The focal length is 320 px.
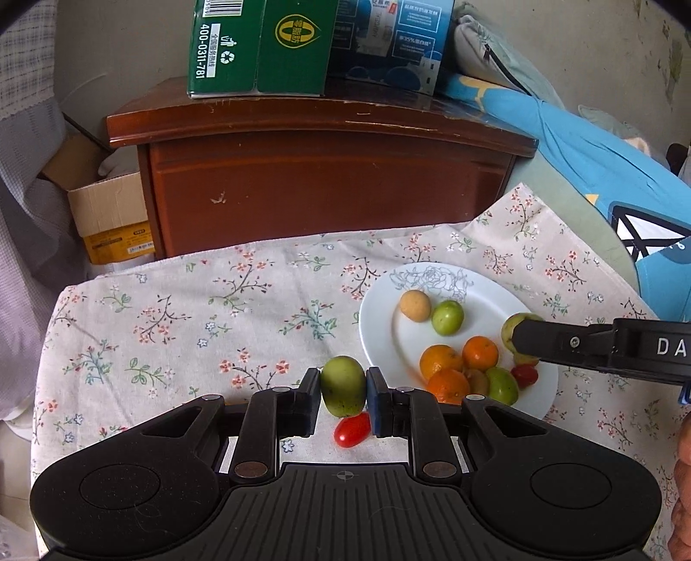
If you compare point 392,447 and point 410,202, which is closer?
point 392,447

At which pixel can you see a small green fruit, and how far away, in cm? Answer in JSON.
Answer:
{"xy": [448, 317], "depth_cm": 27.4}

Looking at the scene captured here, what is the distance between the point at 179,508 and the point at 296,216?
1.031ft

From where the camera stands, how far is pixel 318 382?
0.137m

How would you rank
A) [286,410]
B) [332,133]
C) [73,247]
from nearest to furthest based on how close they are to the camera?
[286,410] → [332,133] → [73,247]

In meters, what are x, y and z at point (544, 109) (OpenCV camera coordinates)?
(0.278, -0.265, 0.332)

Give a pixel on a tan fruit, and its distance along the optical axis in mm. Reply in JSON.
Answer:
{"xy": [414, 305], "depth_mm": 284}

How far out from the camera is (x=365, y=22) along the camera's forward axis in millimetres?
375

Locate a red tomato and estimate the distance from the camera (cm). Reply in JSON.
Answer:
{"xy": [524, 374], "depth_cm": 24.9}

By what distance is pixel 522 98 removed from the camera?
0.362 m

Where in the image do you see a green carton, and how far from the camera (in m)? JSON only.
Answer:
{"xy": [255, 47], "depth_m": 0.187}

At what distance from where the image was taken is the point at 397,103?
0.274 meters

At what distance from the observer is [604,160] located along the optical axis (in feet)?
0.871

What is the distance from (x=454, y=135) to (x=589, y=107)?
948 millimetres

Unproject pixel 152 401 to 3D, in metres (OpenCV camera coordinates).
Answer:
(-0.146, 0.077, 0.203)

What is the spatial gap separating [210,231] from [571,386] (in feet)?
1.323

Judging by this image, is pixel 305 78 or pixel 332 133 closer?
pixel 305 78

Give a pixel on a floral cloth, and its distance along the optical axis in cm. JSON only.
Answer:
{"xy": [194, 311], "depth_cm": 27.0}

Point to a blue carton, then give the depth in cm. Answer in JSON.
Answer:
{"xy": [388, 39], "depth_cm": 39.3}

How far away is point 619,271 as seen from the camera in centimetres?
27.8

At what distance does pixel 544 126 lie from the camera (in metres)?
0.332

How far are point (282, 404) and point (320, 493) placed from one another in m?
0.053

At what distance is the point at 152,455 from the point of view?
5.9 centimetres
